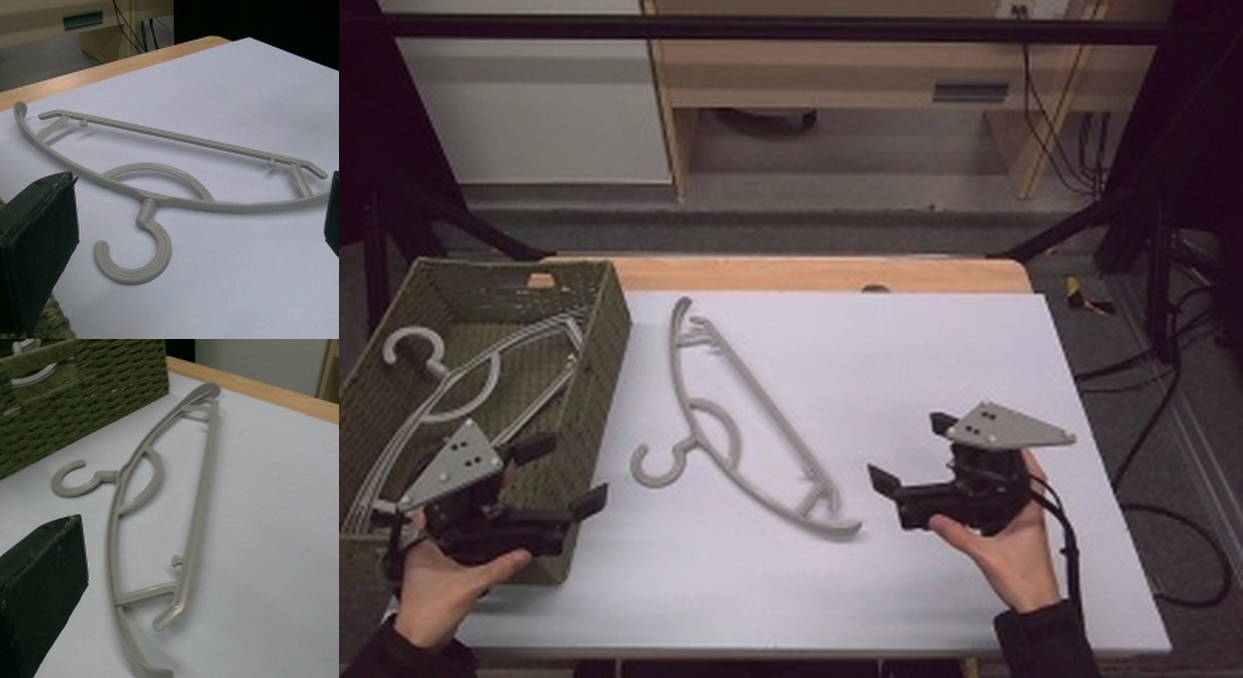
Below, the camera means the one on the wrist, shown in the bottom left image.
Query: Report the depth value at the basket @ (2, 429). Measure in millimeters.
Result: 364
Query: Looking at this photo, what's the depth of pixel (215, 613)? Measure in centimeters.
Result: 23.5
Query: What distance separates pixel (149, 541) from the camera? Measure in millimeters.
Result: 294
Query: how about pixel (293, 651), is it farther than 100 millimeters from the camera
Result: Yes.
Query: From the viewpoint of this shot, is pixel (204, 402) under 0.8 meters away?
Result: Yes.
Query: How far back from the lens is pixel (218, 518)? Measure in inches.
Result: 11.9
